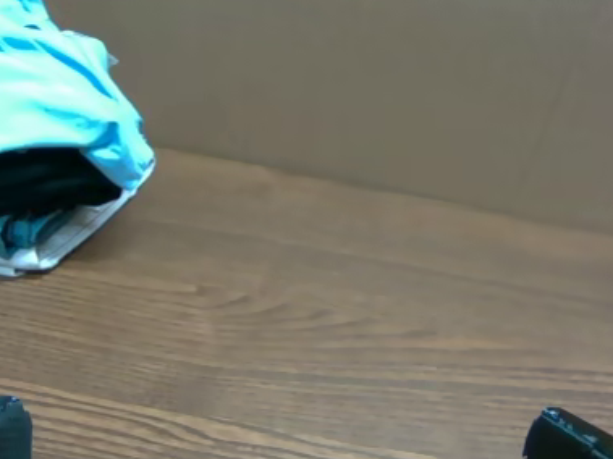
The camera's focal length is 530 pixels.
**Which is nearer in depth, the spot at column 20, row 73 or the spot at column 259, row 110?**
spot at column 20, row 73

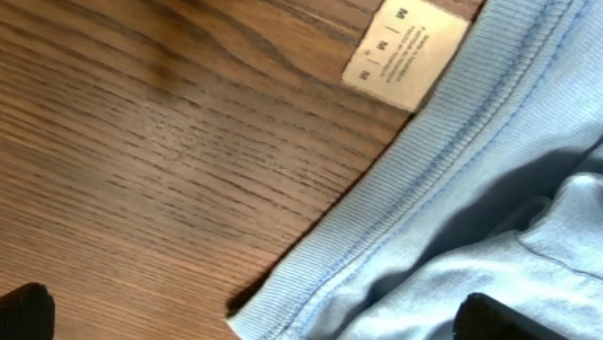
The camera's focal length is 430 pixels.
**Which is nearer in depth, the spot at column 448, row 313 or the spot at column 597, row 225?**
spot at column 597, row 225

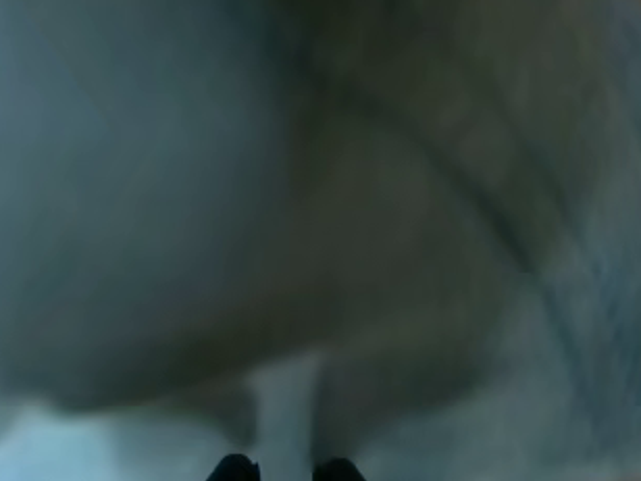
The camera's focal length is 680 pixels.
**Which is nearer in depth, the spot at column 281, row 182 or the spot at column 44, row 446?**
spot at column 281, row 182

